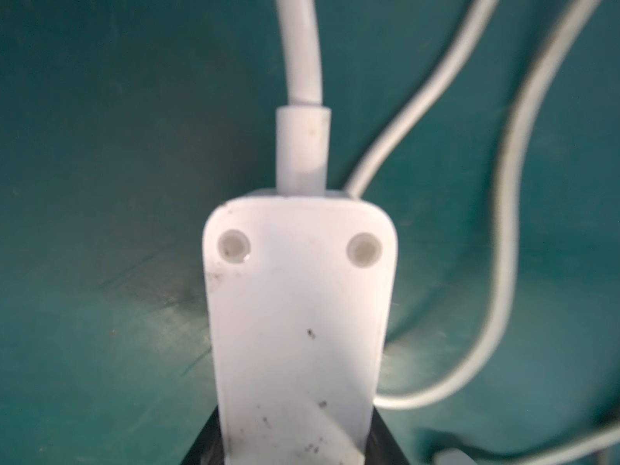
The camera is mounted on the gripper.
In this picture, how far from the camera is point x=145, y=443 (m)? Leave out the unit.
0.127
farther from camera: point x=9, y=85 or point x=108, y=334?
point x=108, y=334
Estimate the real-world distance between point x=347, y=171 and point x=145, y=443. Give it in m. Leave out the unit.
0.170
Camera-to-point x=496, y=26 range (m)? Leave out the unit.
0.128
